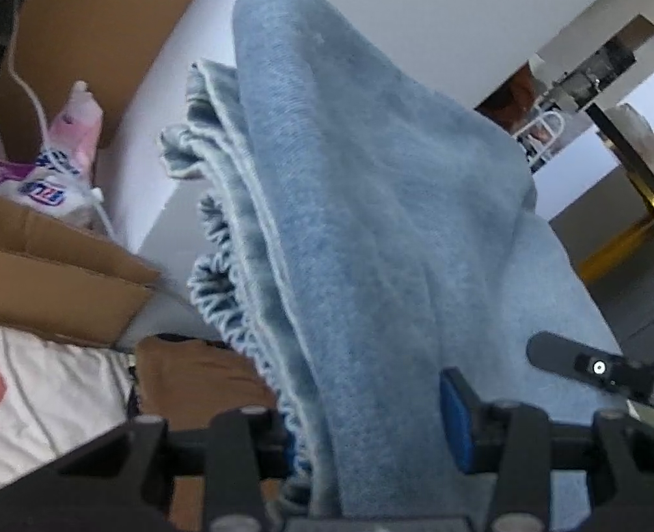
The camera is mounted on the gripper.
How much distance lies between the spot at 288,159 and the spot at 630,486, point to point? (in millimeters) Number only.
108
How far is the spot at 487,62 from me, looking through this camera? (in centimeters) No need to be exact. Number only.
47
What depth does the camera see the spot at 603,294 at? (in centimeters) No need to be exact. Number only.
248
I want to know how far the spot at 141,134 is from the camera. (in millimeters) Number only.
617
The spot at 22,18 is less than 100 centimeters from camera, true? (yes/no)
yes
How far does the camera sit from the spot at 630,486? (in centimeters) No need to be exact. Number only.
6
